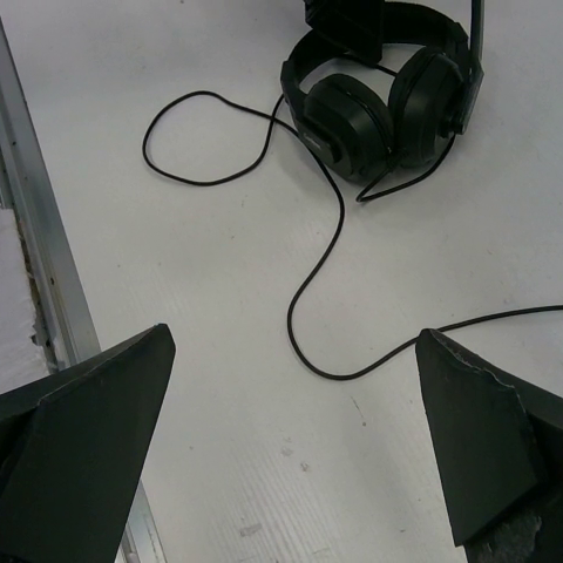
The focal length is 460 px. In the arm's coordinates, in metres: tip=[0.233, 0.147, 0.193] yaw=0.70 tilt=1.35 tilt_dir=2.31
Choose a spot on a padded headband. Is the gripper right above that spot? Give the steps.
Padded headband: pixel (413, 24)
Where the gripper would land: (342, 430)
Gap right in the image ≈ 0.075 m
Gap up in the image ≈ 0.353 m
Image right, in the arm's axes = (cos(yaw), sin(yaw)) = (cos(0.70), sin(0.70)) = (0.765, 0.644)
Image up, in the arm's axes = (-sin(yaw), cos(yaw)) = (-0.644, 0.765)
Move = gap right · image right + gap up · image up = 0.075 · (0.765, 0.644) + 0.353 · (-0.644, 0.765) = (-0.170, 0.318) m
New position = tip + move = (0.233, 0.147) + (-0.170, 0.318) = (0.063, 0.465) m
Distance to move = √((-0.170)² + 0.318²) = 0.361 m
Lined up (within 0.02 m)? 0.361 ≥ 0.02, so no
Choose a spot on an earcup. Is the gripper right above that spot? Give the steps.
Earcup: pixel (426, 88)
Where the gripper would land: (342, 430)
Gap right in the image ≈ 0.070 m
Gap up in the image ≈ 0.222 m
Image right, in the arm's axes = (cos(yaw), sin(yaw)) = (cos(0.70), sin(0.70)) = (0.765, 0.644)
Image up, in the arm's axes = (-sin(yaw), cos(yaw)) = (-0.644, 0.765)
Move = gap right · image right + gap up · image up = 0.070 · (0.765, 0.644) + 0.222 · (-0.644, 0.765) = (-0.089, 0.215) m
New position = tip + move = (0.233, 0.147) + (-0.089, 0.215) = (0.144, 0.362) m
Distance to move = √((-0.089)² + 0.215²) = 0.233 m
Lined up (within 0.02 m)? 0.233 ≥ 0.02, so no
